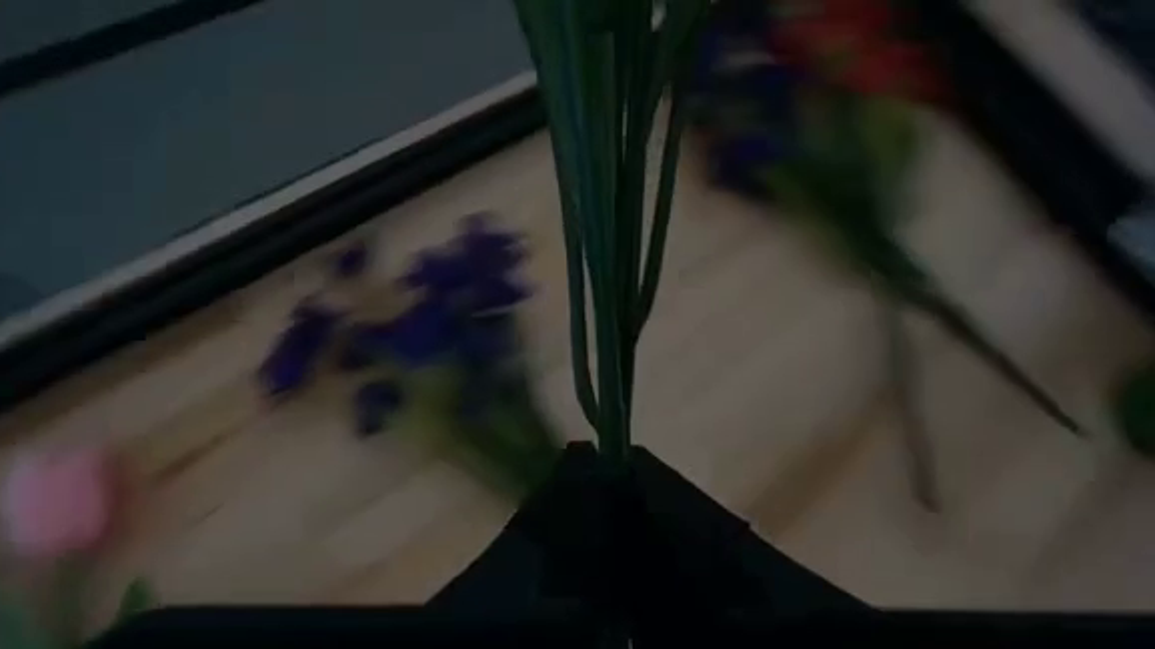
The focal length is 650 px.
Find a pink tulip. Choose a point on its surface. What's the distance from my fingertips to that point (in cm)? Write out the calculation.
Where the fingertips would meet: at (614, 479), depth ≈ 11.0 cm
Pink tulip: at (59, 489), depth ≈ 29.1 cm
Ahead = object depth − fingertip depth = 29.1 − 11.0 = 18.1 cm
Right of the fingertips ≈ -23.5 cm
Down from the fingertips ≈ 3.7 cm
Total distance = √(ahead² + right² + down²) = √(18.1² + (-23.5)² + 3.7²) = 29.9 cm
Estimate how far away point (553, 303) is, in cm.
36.8
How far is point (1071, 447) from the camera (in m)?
0.403
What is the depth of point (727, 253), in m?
0.402
